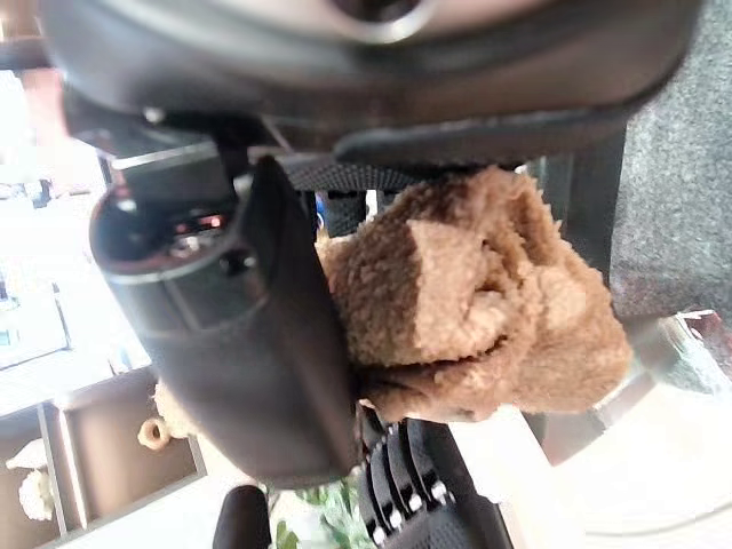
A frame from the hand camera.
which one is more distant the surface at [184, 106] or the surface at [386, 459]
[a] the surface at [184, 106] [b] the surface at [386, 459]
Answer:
b
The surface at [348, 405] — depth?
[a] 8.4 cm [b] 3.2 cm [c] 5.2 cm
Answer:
a
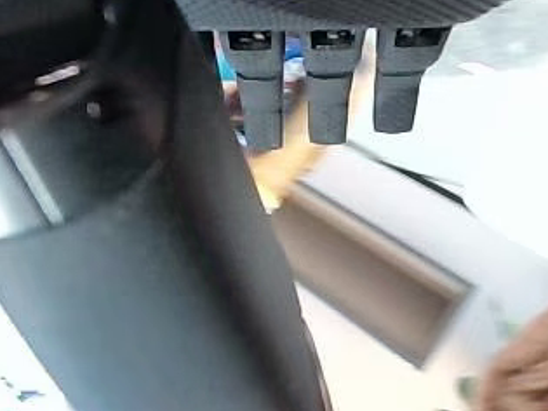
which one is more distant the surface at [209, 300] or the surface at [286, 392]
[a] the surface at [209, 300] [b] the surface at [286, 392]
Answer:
b
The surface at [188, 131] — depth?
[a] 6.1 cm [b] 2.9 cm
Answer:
a
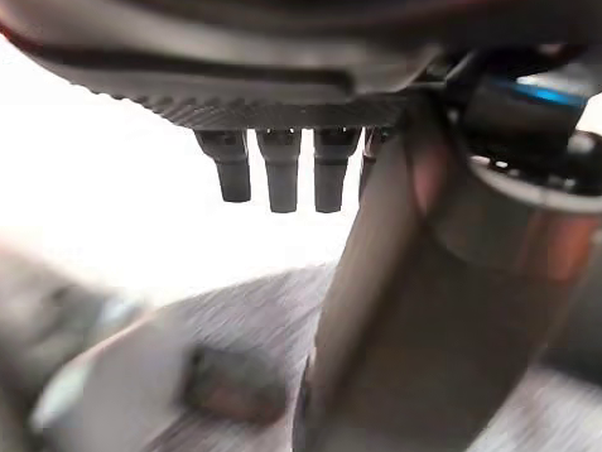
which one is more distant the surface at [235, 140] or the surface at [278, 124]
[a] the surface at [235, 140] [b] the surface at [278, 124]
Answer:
a
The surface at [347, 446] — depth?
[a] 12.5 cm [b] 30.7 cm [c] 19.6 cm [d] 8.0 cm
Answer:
d
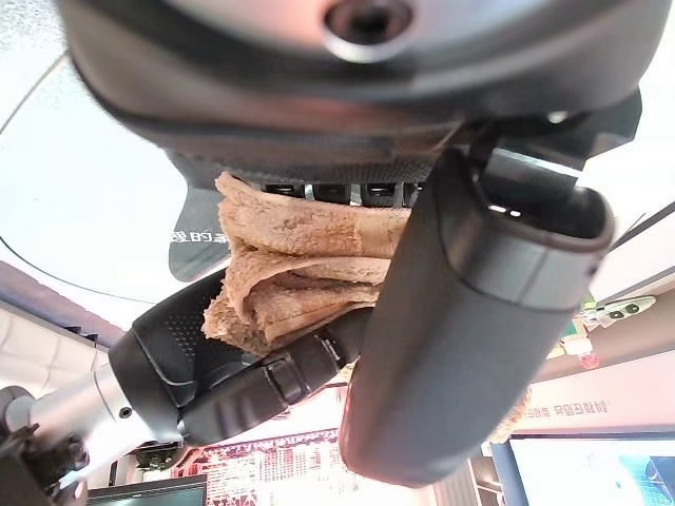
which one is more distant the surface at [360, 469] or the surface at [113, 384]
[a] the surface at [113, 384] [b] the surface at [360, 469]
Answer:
a
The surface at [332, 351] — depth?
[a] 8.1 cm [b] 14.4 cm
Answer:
b
